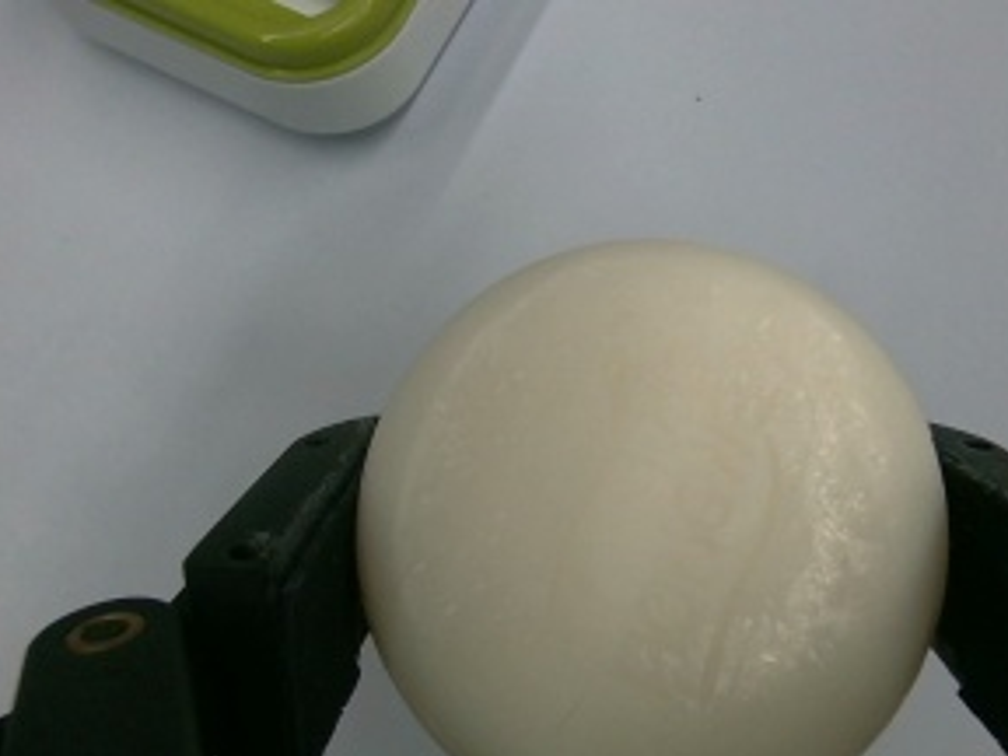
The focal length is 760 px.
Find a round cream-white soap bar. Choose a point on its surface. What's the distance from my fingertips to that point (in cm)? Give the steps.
Where the fingertips would meet: at (635, 470), depth ≈ 11.4 cm
Round cream-white soap bar: at (656, 505), depth ≈ 7.3 cm
Ahead = object depth − fingertip depth = 7.3 − 11.4 = -4.1 cm
Right of the fingertips ≈ -0.1 cm
Down from the fingertips ≈ 0.1 cm
Distance = √(ahead² + right² + down²) = √((-4.1)² + (-0.1)² + 0.1²) = 4.1 cm
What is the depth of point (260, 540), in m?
0.07
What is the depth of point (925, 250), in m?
0.17
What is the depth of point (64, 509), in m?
0.16
